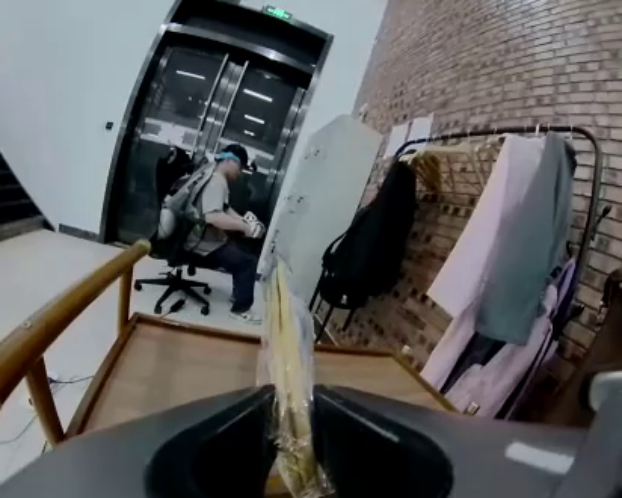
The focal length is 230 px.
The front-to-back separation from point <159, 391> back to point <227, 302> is 1.70 m.
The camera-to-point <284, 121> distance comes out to 2.68 m.
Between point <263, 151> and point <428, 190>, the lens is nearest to point <428, 190>.
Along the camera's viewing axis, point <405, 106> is 1.72 m out.
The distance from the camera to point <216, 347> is 0.36 m.
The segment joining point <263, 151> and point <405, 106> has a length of 1.65 m.
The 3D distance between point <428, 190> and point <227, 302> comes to 1.78 m.
